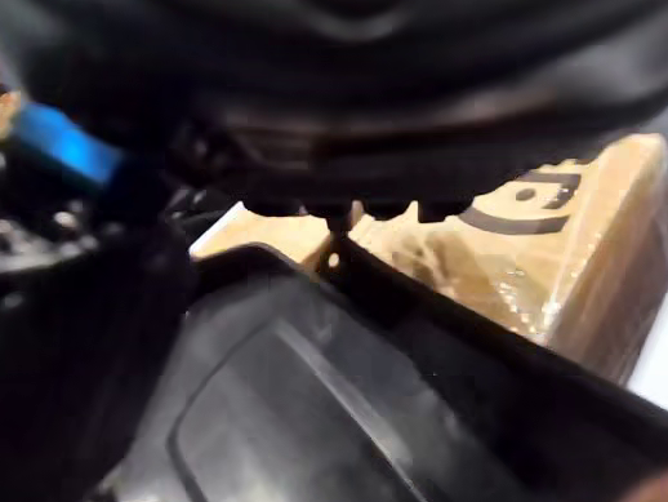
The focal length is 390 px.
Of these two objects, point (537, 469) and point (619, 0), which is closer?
point (619, 0)

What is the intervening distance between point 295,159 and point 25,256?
3.8 centimetres

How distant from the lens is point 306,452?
0.346 ft

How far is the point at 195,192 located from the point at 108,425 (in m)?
0.039

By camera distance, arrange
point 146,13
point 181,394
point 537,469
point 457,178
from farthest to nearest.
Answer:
point 181,394, point 537,469, point 457,178, point 146,13

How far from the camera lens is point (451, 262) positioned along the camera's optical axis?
0.150m

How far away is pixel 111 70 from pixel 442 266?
126mm

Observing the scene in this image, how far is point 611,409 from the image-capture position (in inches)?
3.85

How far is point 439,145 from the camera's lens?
58 mm

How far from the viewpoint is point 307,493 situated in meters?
0.098

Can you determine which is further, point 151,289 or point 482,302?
point 482,302

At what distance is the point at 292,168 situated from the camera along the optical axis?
2.50 inches

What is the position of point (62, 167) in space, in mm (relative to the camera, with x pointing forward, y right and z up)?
(53, -37, 11)

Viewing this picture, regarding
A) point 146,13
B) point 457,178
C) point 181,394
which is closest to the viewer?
point 146,13

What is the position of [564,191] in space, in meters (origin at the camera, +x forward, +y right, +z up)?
(0.155, 0.088, 0.022)

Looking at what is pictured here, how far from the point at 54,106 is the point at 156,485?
10.3 cm

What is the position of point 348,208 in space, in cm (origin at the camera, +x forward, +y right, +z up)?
(9.2, 0.3, 1.0)

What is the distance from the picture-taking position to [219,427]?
11.5 centimetres

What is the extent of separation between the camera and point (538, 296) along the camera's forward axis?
12.9 centimetres

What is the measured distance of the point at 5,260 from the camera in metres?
0.043

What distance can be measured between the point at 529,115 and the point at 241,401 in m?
0.108
